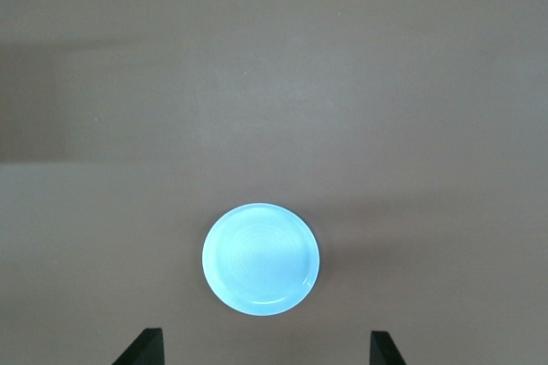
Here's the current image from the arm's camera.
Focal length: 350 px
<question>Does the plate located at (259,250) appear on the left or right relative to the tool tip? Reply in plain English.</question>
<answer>Compared with the jaws, the plate located at (259,250) is off to the left.</answer>
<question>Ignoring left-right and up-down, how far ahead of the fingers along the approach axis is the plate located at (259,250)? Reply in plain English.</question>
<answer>Projected onto the approach axis, the distance from the fingertips to the plate located at (259,250) comes to 15.9in.</answer>
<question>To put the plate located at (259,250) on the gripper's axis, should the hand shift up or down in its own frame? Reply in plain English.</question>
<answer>In the tool frame, pointing straight at the plate located at (259,250) requires the gripper to move down.</answer>
